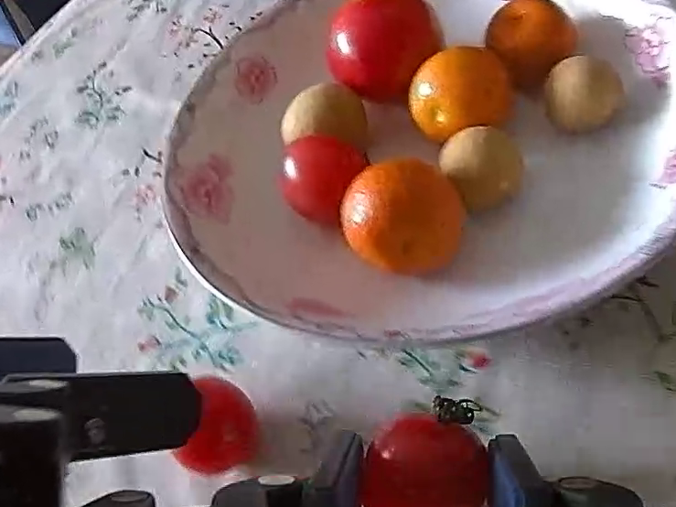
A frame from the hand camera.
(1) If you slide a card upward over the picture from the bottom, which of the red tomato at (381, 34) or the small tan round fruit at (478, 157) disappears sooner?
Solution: the small tan round fruit
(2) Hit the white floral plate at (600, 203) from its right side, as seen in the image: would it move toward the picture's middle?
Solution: yes
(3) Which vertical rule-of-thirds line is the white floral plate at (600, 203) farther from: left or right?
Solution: left
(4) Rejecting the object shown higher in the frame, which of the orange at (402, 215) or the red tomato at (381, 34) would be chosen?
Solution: the orange
